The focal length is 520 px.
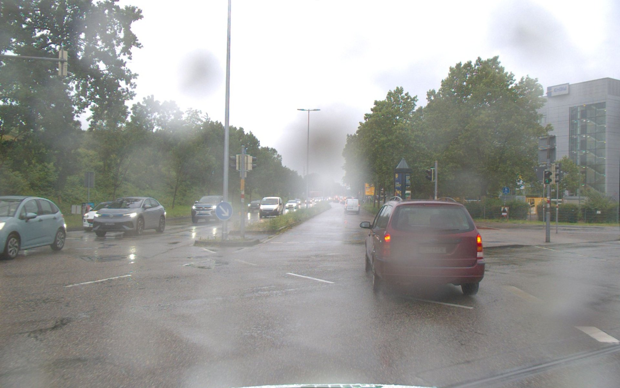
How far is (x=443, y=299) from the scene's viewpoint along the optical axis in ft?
24.0

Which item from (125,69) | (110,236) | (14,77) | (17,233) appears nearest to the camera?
(17,233)

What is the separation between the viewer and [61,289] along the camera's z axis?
8.51 meters

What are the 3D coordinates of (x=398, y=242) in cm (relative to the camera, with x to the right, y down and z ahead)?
(117, 68, 731)

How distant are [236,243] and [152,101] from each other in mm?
52725

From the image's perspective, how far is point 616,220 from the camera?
3790 centimetres

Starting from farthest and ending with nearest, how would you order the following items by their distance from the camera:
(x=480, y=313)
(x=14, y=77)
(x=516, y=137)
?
(x=516, y=137)
(x=14, y=77)
(x=480, y=313)

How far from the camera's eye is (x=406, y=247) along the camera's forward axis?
732 centimetres

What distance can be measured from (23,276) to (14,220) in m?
3.91

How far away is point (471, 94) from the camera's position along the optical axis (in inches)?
2296

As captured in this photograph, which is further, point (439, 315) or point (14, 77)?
point (14, 77)

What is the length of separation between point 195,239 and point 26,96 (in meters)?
14.7

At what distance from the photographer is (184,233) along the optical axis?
17131 millimetres

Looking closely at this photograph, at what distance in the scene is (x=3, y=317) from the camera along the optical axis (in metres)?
6.44

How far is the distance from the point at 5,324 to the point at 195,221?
436 inches

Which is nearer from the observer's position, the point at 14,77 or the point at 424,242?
the point at 424,242

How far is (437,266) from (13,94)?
24.9 m

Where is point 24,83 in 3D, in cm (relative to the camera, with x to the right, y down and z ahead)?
(-1634, -575, 2926)

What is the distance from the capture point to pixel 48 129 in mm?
27323

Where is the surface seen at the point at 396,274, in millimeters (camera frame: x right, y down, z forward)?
(1139, 1118, 7289)

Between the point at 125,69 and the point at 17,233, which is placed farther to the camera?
the point at 125,69

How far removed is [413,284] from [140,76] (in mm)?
33323

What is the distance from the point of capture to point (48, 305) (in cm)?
728
